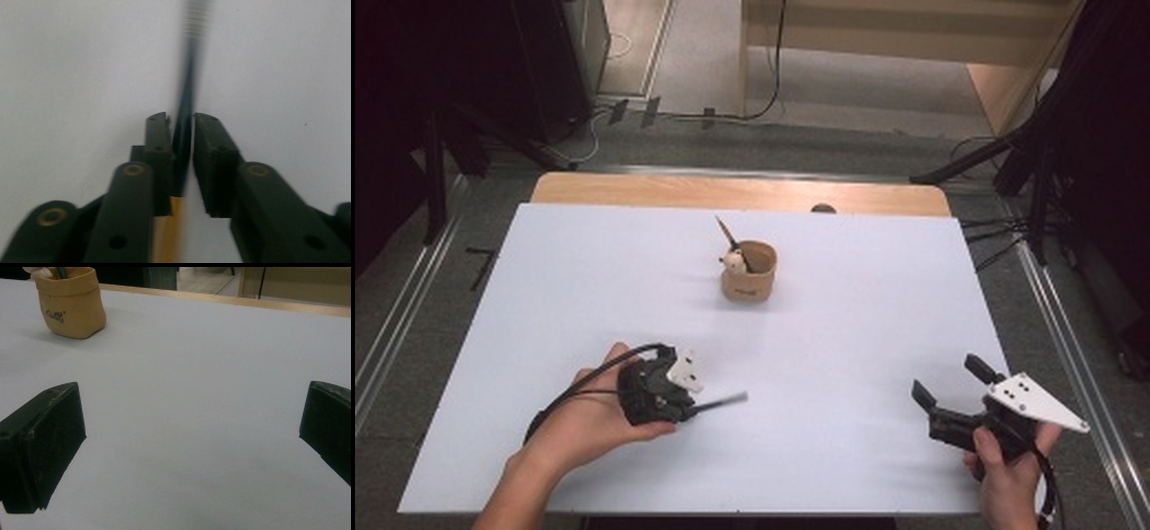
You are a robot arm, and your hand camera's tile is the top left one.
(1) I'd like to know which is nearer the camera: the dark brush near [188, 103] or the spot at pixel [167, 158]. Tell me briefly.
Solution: The spot at pixel [167, 158], by the look of it.
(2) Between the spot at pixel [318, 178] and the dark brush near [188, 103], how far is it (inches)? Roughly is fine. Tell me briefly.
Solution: Close to 3 inches.
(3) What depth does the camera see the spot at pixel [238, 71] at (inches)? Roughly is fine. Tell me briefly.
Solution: 5 inches or so.
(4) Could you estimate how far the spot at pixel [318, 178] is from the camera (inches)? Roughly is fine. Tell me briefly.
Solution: About 5 inches.
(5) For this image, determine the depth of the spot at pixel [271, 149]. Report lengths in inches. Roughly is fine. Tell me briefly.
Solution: 5 inches, roughly.
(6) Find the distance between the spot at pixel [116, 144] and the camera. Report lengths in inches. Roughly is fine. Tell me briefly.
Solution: Roughly 4 inches from the viewpoint.
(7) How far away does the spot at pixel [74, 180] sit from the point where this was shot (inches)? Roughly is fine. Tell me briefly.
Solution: I'd estimate 4 inches.
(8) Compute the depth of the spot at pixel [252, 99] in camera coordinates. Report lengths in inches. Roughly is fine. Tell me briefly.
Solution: The spot at pixel [252, 99] sits about 5 inches away.
